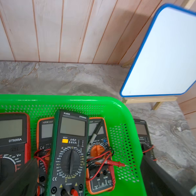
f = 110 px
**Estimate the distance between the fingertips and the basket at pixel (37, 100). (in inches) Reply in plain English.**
The distance from the fingertips to the basket at pixel (37, 100) is 7 inches.

